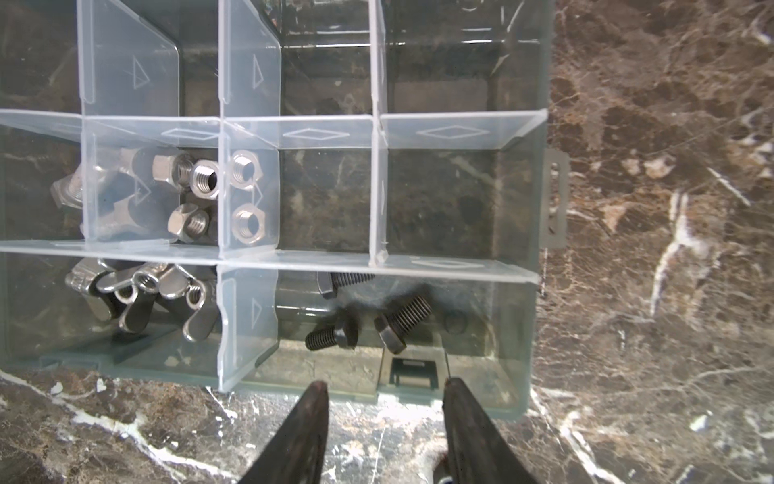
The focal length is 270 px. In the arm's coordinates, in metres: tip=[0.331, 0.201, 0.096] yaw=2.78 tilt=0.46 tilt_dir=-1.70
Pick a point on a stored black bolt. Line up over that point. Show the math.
Stored black bolt: pixel (396, 325)
Going straight down, the gripper lands at: (399, 330)
Offset right in the picture ≈ -0.003 m
Offset up in the picture ≈ 0.001 m
Picture right, in the arm's axes = (cos(yaw), sin(yaw)) = (cos(2.78), sin(2.78)) = (-0.935, 0.354)
Picture up, in the arm's axes = (-sin(yaw), cos(yaw)) = (-0.354, -0.935)
Move = offset right × picture right + offset up × picture up = -0.003 × (-0.935, 0.354) + 0.001 × (-0.354, -0.935) = (0.002, -0.002) m
Target = tip + move = (0.331, 0.201) + (0.002, -0.002) = (0.333, 0.199) m
Length of the move = √(0.002² + (-0.002)²) = 0.003 m
Lined up before moving (within 0.02 m)? 0.003 < 0.02, so yes
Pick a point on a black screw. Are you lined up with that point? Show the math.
Black screw: pixel (340, 335)
Going straight down, the gripper lands at: (399, 330)
Offset right in the picture ≈ -0.037 m
Offset up in the picture ≈ -0.005 m
Picture right, in the arm's axes = (cos(yaw), sin(yaw)) = (cos(2.78), sin(2.78)) = (-0.935, 0.354)
Picture up, in the arm's axes = (-sin(yaw), cos(yaw)) = (-0.354, -0.935)
Move = offset right × picture right + offset up × picture up = -0.037 × (-0.935, 0.354) + (-0.005) × (-0.354, -0.935) = (0.036, -0.008) m
Target = tip + move = (0.331, 0.201) + (0.036, -0.008) = (0.367, 0.193) m
Length of the move = √(0.036² + (-0.008)²) = 0.037 m
Lined up (within 0.02 m)? 0.037 ≥ 0.02, so no
